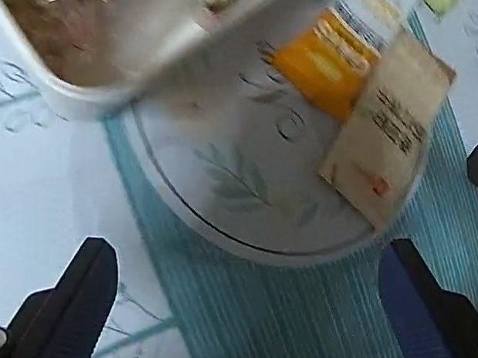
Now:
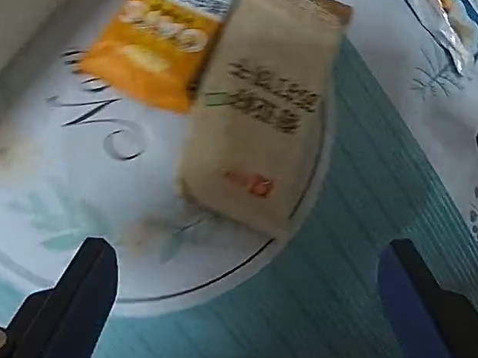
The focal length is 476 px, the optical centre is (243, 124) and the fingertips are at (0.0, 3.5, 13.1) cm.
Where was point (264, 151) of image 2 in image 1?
[388, 161]
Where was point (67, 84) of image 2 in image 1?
[256, 67]
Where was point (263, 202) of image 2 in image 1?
[378, 199]
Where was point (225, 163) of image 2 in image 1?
[362, 162]
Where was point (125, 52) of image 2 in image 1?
[313, 58]
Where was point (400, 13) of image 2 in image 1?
out of view
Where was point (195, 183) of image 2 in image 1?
[340, 171]
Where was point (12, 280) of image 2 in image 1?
[181, 215]
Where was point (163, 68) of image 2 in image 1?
[337, 79]
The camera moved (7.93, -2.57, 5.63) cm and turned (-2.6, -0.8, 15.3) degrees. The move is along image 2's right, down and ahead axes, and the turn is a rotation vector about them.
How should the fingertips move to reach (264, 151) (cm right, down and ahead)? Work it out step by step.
Same point in image 1: (388, 161)
Lens distortion: small
With the camera's turn undone = (388, 161) rotated by (2.6, 0.8, -15.3) degrees = (397, 99)
Disparity in x = 397 − 264 = 133 px
Pixels from centre = 397 − 243 = 154 px
Depth = (focal length × move right − pixels from centre × move ahead) / disparity = (476 × 7.93 − 154 × 5.63) / 133 = (3774.68 − 867.02) / 133 = 2907.66 / 133 = 21.9 cm
Right of the camera = (x − centre x) × depth / focal length = (264 − 243) × 21.9 / 476 = 1.0 cm
Down from the camera = (y − centre y) × depth / focal length = (151 − 124) × 21.9 / 476 = 1.2 cm
From the fingertips = (right, down, depth) − fingertips = (1.0, 1.2, 21.9) − (0.0, 3.5, 13.1) = (1.0, -2.3, 8.8) cm
Between the fingers? no
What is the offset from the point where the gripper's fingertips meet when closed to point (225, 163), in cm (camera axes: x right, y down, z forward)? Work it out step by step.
Same point in image 1: (362, 162)
Lens distortion: small
With the camera's turn undone = (362, 162) rotated by (2.6, 0.8, -15.3) degrees = (372, 107)
Disparity in x = 372 − 225 = 147 px
Pixels from centre = 372 − 243 = 129 px
Depth = (focal length × move right − pixels from centre × move ahead) / disparity = (476 × 7.93 − 129 × 5.63) / 147 = (3774.68 − 726.27) / 147 = 3048.41 / 147 = 20.7 cm
Right of the camera = (x − centre x) × depth / focal length = (225 − 243) × 20.7 / 476 = -0.8 cm
Down from the camera = (y − centre y) × depth / focal length = (163 − 124) × 20.7 / 476 = 1.7 cm
From the fingertips = (right, down, depth) − fingertips = (-0.8, 1.7, 20.7) − (0.0, 3.5, 13.1) = (-0.8, -1.8, 7.6) cm
Between the fingers? no
